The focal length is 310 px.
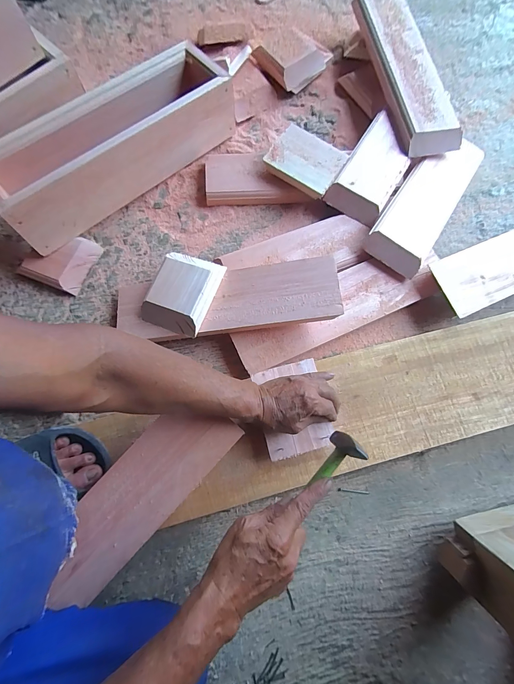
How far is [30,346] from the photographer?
234mm

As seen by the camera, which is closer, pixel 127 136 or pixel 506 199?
pixel 127 136

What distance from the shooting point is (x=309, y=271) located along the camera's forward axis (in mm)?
530

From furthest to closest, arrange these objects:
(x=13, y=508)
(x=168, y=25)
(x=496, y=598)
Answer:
(x=168, y=25) > (x=496, y=598) > (x=13, y=508)

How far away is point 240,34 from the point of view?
681 millimetres

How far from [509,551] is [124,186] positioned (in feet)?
2.79

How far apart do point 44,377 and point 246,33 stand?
820 mm

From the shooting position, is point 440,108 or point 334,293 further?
point 440,108

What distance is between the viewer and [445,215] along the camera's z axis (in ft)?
2.03

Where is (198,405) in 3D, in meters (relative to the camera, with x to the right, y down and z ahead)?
(-0.071, 0.078, 0.364)

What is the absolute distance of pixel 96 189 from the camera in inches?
22.48

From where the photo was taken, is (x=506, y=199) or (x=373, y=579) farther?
(x=506, y=199)

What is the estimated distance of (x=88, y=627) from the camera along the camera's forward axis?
1.092ft

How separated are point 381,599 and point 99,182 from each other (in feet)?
2.78

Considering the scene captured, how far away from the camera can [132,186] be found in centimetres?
61.9

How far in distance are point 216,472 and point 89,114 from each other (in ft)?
2.20

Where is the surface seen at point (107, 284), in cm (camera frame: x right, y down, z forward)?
(-29.2, -10.7, 60.3)

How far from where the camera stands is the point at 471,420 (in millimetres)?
511

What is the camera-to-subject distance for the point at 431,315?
602 mm

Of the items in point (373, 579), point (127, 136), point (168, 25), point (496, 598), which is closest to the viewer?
point (496, 598)

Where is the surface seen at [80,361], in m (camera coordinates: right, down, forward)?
(-0.152, 0.019, 0.262)

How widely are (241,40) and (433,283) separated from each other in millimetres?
651

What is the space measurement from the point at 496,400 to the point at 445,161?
18.84 inches
